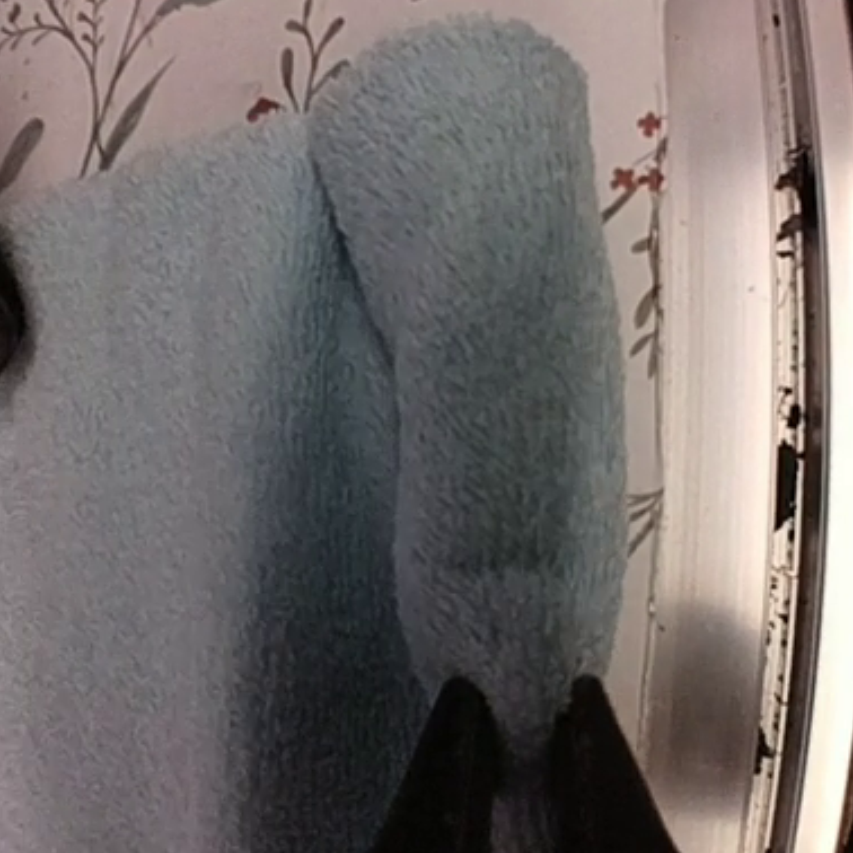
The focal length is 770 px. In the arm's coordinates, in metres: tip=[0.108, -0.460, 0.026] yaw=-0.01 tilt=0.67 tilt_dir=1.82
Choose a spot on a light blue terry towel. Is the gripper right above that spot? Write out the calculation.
Light blue terry towel: at (150, 596)
Going straight down, the gripper lands at: (523, 710)
Error right in the image: about -0.072 m
Error up in the image: about 0.007 m
Image right, in the arm's axes = (cos(yaw), sin(yaw)) = (cos(-0.01), sin(-0.01)) = (1.000, -0.010)
Image up, in the arm's axes = (-sin(yaw), cos(yaw)) = (0.010, 1.000)
Move = error right * image right + error up * image up = -0.072 * (1.000, -0.010) + 0.007 * (0.010, 1.000) = (-0.072, 0.008) m
Goal = tip + move = (0.108, -0.460) + (-0.072, 0.008) = (0.036, -0.452) m
Distance to move = sqrt((-0.072)^2 + 0.008^2) = 0.072 m
Lined up (within 0.02 m)? 0.072 >= 0.02, so no
